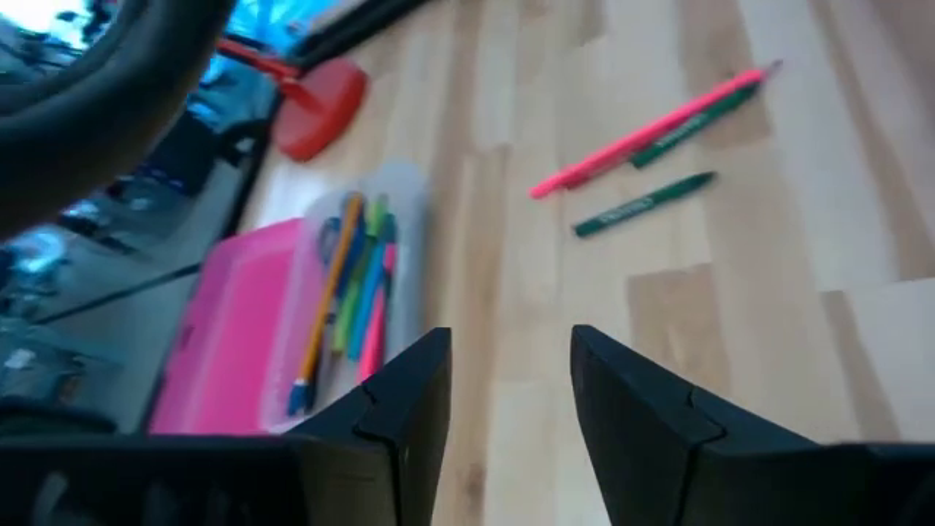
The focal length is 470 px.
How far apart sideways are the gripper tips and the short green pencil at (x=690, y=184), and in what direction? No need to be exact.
About 119 mm to the right.
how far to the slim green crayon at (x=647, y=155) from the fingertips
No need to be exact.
240 mm in a straight line.
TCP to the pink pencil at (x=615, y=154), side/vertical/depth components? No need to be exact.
It needs 88 mm to the right, 19 mm up and 231 mm forward.
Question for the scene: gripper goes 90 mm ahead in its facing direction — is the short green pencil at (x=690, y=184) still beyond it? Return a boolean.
True
